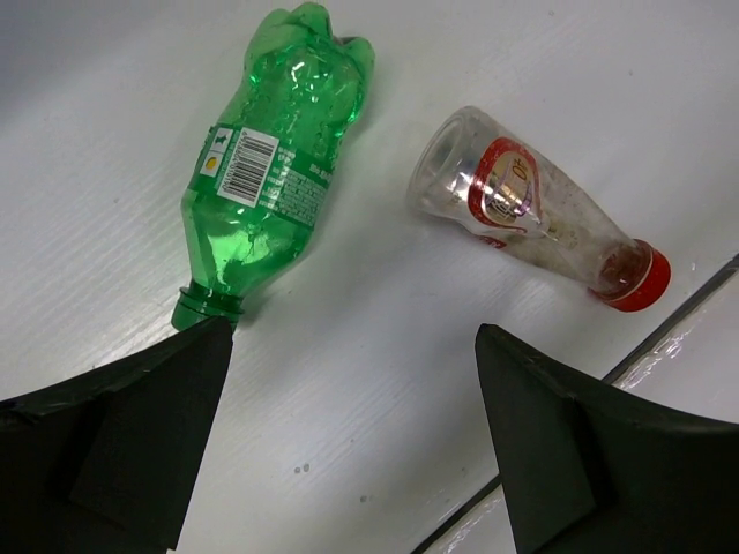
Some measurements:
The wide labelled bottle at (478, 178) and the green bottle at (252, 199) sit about 100 mm from each other.
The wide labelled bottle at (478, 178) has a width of 48 mm.
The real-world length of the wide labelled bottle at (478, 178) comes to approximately 150 mm.
